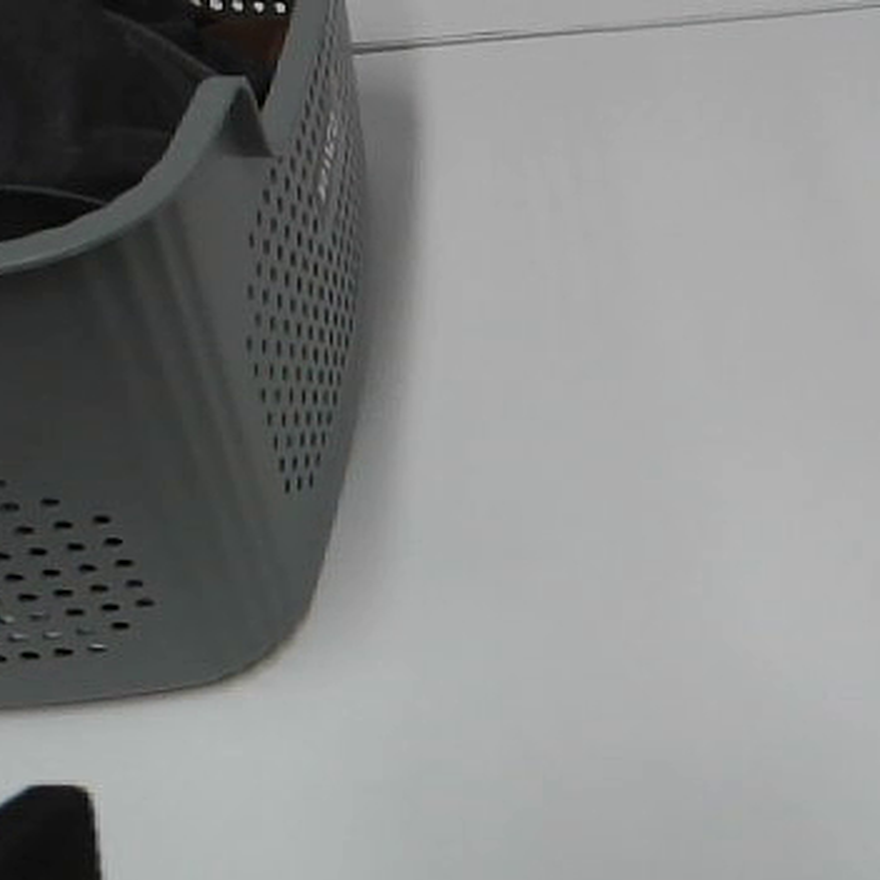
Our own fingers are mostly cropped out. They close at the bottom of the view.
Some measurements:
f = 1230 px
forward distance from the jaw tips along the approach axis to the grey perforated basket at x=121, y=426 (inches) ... 8.5
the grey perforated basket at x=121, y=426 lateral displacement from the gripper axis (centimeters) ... 10.6 left
